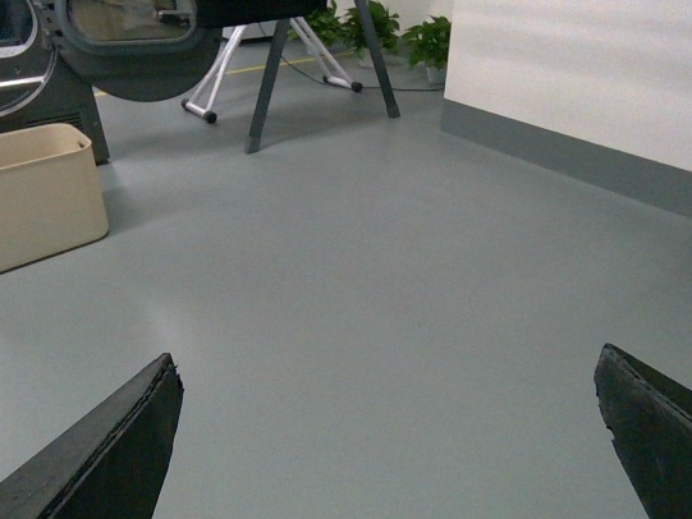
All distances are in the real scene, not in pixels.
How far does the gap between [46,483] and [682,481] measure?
93 mm

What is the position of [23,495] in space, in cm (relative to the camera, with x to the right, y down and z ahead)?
(-4.2, 3.0, 6.5)

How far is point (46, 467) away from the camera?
6.9 cm

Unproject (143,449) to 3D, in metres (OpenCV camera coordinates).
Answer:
(-0.034, 0.032, 0.084)

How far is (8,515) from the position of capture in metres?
0.062

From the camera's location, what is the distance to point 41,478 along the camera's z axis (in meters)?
0.067

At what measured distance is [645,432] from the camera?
0.087 m

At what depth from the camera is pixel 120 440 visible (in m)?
0.077

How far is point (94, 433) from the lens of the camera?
0.075 meters

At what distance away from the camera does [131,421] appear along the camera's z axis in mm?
80

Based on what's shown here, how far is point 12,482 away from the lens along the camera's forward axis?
6.8 cm

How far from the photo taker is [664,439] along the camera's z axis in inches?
3.26

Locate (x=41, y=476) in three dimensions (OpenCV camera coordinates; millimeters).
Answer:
(-41, 29, 68)
